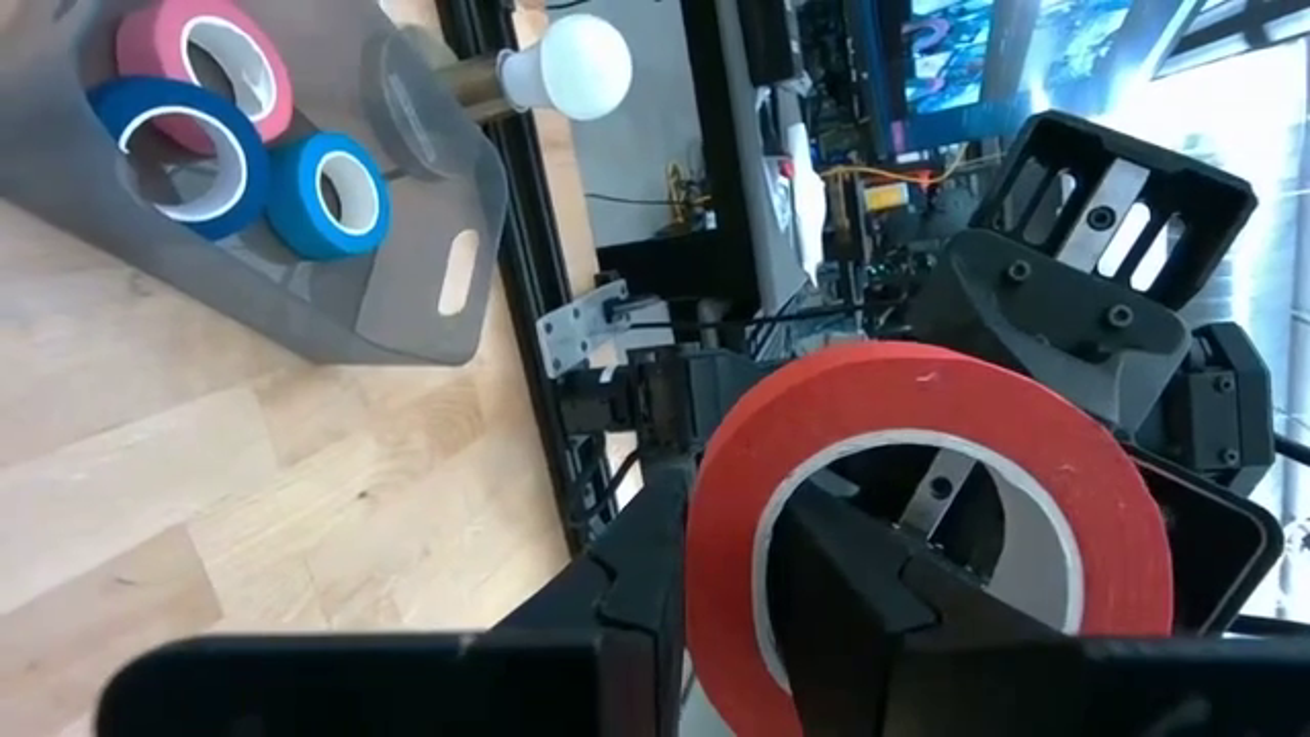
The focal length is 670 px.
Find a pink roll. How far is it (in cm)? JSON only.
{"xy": [256, 74], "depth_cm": 29.8}
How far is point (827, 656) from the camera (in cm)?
7.5
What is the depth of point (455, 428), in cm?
44.9
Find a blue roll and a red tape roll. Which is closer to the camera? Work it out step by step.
Blue roll: pixel (324, 236), depth ≈ 32.5 cm
Red tape roll: pixel (866, 387), depth ≈ 8.6 cm
Depths: 8.6 < 32.5
Closer: red tape roll
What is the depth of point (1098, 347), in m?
0.16
